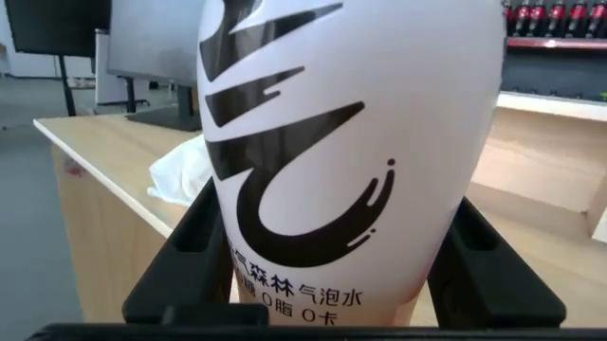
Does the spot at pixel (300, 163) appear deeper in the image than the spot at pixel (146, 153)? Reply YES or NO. NO
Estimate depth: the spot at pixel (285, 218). roughly 68 millimeters
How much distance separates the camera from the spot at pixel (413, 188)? roughly 64 millimeters
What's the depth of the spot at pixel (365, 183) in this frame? roughly 62 millimeters
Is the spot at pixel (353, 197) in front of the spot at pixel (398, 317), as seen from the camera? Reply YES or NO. YES
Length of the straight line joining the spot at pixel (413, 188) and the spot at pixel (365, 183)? roughly 11 millimeters
